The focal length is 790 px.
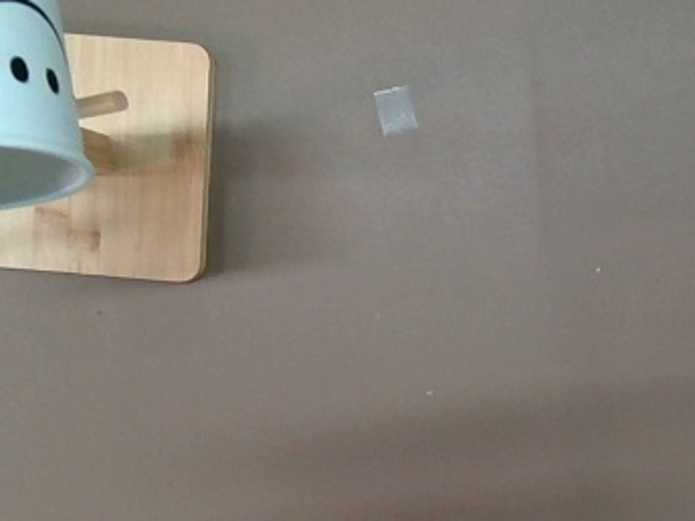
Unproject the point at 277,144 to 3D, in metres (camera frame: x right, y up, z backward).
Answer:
(-0.045, 0.078, -0.554)

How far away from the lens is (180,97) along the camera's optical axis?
55.1cm

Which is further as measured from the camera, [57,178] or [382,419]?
[382,419]

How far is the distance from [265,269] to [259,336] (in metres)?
0.05

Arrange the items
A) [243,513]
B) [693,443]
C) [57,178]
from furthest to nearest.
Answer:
[243,513] → [693,443] → [57,178]

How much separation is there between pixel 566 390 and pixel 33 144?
0.37 metres

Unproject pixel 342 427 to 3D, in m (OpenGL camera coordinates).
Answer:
(-0.003, -0.118, -0.548)

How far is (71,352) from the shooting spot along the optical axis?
57.7cm

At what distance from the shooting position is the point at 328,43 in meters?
0.55

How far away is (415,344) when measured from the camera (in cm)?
54.0

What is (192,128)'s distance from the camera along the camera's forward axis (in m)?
0.55

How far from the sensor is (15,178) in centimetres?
33.4

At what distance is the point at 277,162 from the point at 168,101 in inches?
3.16

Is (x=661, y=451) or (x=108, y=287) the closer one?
(x=661, y=451)

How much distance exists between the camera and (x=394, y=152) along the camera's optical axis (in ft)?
1.78

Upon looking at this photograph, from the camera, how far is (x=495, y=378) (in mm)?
532

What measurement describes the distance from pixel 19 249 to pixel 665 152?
444 millimetres

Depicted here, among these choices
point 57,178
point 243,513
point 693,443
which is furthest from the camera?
point 243,513

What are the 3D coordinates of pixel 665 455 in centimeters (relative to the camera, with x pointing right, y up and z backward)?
(22.2, -13.5, -51.4)

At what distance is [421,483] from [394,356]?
0.304 ft

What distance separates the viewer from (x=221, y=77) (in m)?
0.56

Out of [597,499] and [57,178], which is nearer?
[57,178]

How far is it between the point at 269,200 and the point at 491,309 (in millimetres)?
170
